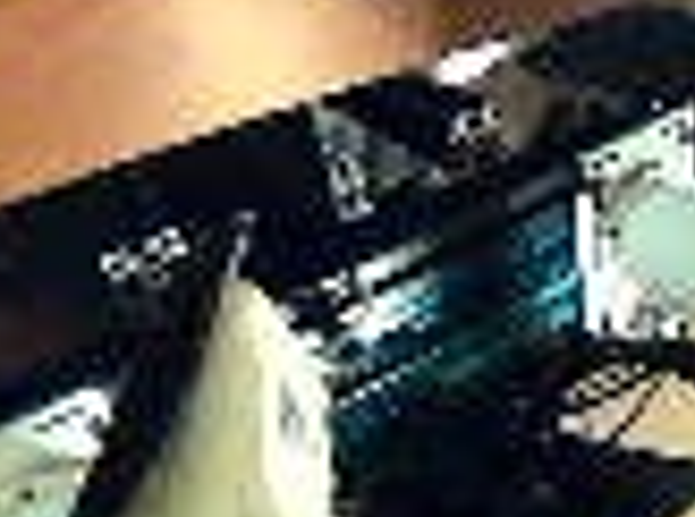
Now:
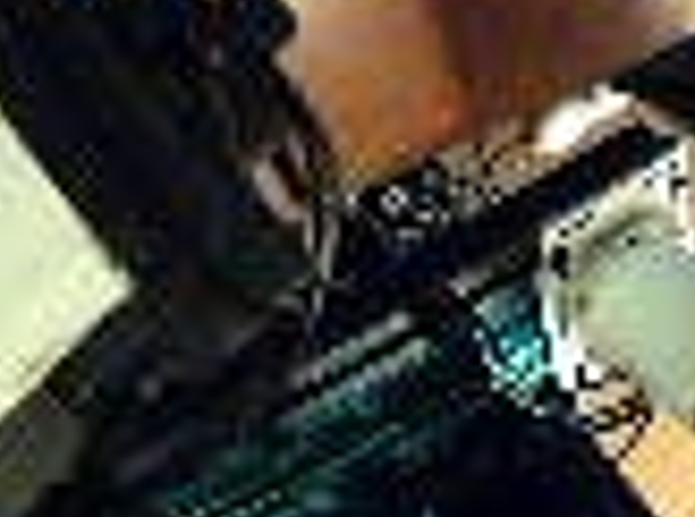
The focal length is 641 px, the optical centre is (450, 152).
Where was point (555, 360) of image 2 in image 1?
[587, 297]
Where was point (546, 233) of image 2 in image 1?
[584, 160]
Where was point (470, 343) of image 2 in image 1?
[518, 264]
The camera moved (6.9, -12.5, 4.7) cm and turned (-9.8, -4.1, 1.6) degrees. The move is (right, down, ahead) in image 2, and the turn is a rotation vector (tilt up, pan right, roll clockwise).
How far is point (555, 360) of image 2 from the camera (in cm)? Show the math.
Same point in image 1: (587, 297)
Lens distortion: too large to triangulate
Depth by eye: about 45.0 cm
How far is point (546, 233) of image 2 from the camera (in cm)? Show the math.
Same point in image 1: (584, 160)
Lens distortion: small
With the camera's turn undone = (584, 160) rotated by (9.8, 4.1, -1.6) degrees = (634, 44)
Disparity in y = 44 - 233 = -189 px
Pixels from centre = 44 - 152 = -108 px
Depth = (focal length * move down - pixels from centre * move ahead) / disparity = (641 * (-12.5) - (-108) * 4.7) / (-189) = (-8012.5 - (-507.6)) / (-189) = -7504.9 / (-189) = 39.7 cm
